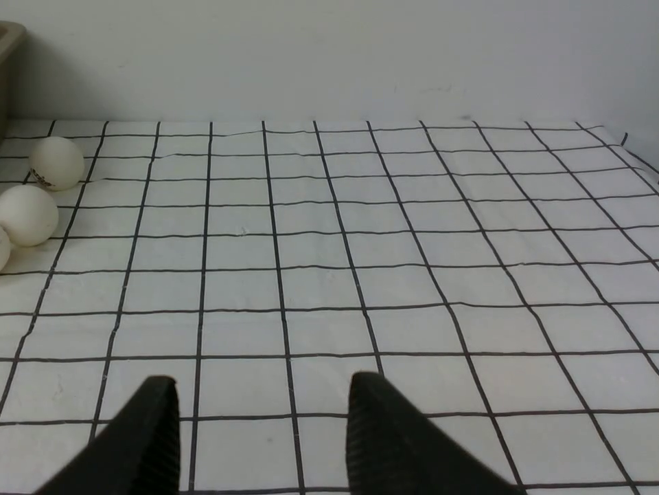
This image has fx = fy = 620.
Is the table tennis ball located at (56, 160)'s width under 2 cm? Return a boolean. False
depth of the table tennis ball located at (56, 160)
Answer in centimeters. Approximately 47.1 cm
